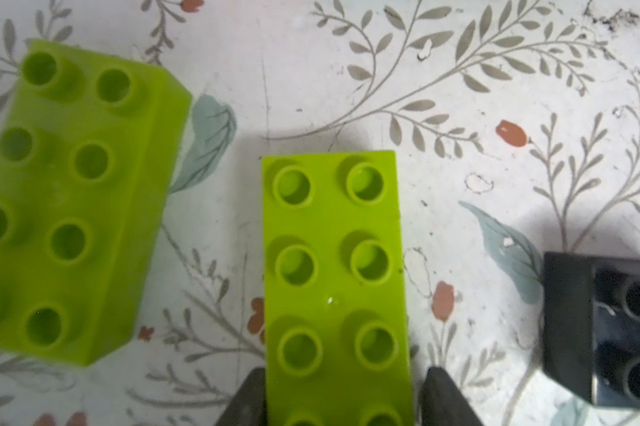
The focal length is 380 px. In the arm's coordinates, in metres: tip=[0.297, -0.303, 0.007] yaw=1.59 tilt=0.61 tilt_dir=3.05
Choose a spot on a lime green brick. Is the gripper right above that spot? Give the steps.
Lime green brick: pixel (341, 400)
Spot straight below the gripper: (354, 386)
Error right in the image ≈ -0.004 m
Error up in the image ≈ 0.003 m
Image right, in the arm's axes = (cos(yaw), sin(yaw)) = (cos(1.59), sin(1.59)) = (-0.019, 1.000)
Image up, in the arm's axes = (-sin(yaw), cos(yaw)) = (-1.000, -0.019)
Move = error right * image right + error up * image up = -0.004 * (-0.019, 1.000) + 0.003 * (-1.000, -0.019) = (-0.003, -0.004) m
Target = tip + move = (0.297, -0.303) + (-0.003, -0.004) = (0.294, -0.307) m
Length of the move = sqrt((-0.003)^2 + (-0.004)^2) = 0.005 m
Lined up (within 0.02 m)? 0.005 < 0.02, so yes
